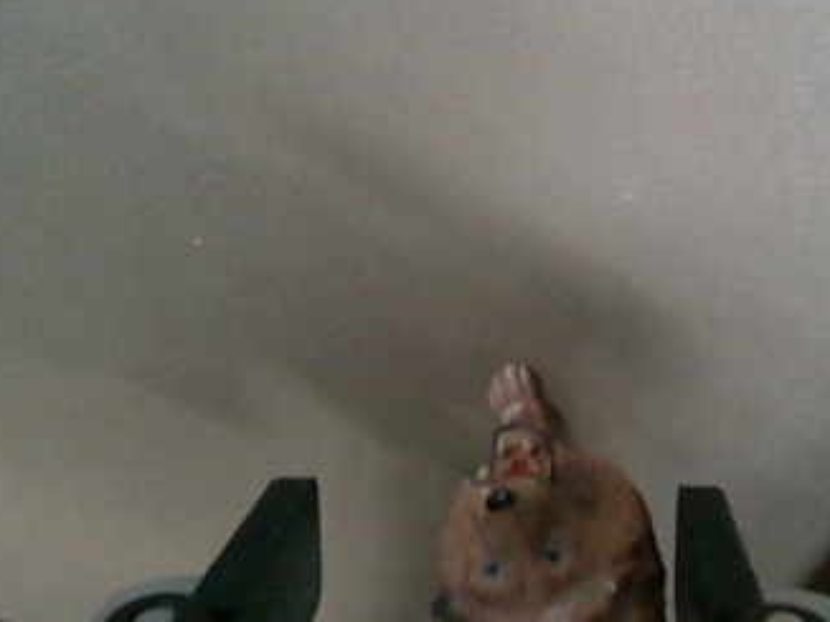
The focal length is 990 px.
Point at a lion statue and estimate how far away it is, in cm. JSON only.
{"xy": [546, 567], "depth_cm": 12.1}
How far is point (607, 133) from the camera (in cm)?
17.5
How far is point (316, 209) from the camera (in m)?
0.18
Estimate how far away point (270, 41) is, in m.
0.17
